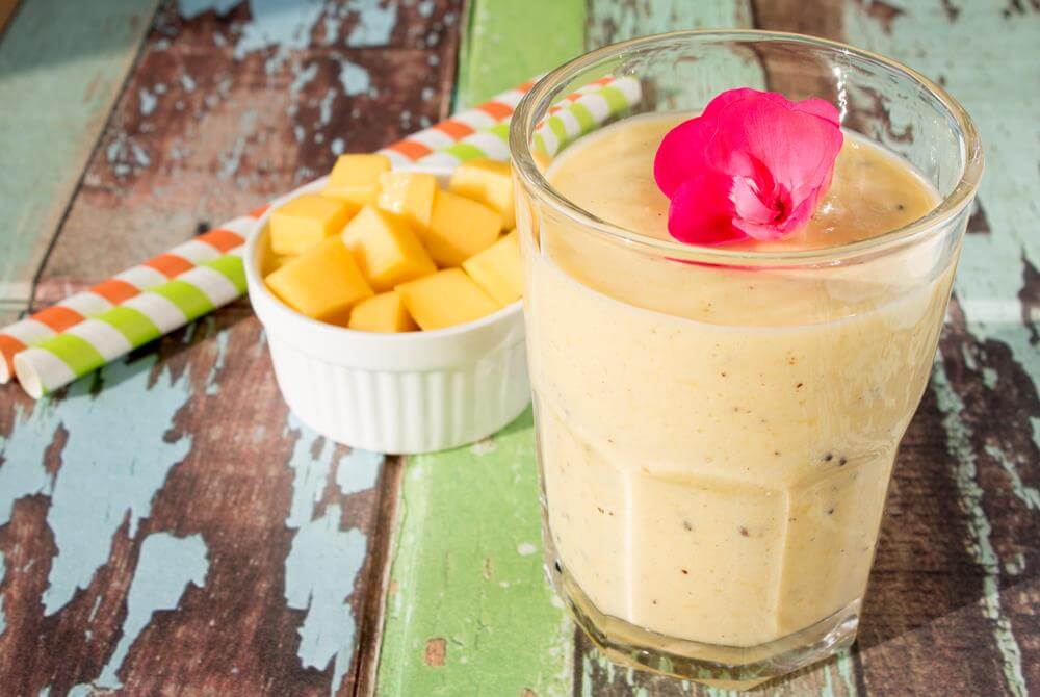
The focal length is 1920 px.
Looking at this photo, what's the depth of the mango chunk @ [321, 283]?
The depth is 437 millimeters.

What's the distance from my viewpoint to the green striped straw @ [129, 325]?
Depth: 470 millimeters.

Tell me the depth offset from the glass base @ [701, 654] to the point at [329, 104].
My estimate is 207 millimeters.

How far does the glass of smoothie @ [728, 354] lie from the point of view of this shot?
It's roughly 337 millimeters from the lens.

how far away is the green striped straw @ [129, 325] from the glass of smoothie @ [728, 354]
Close to 187 millimeters.

